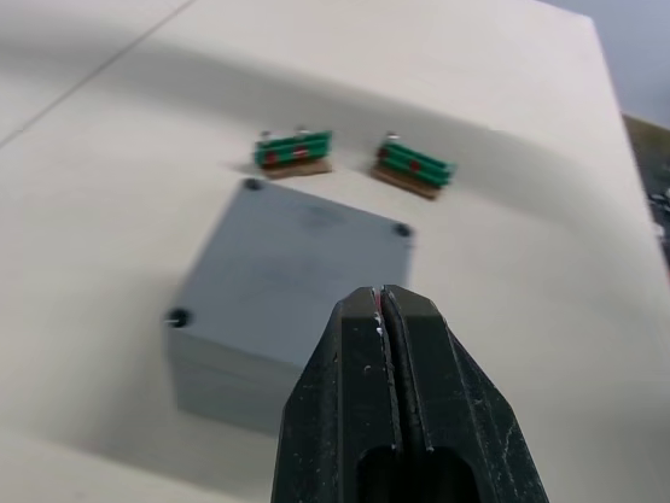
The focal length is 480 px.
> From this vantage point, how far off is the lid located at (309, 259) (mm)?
167
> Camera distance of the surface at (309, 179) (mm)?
286
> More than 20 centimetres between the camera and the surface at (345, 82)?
Yes
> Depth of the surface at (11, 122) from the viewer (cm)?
27.3
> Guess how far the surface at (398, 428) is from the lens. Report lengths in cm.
6.0
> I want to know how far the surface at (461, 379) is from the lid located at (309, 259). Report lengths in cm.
10.6
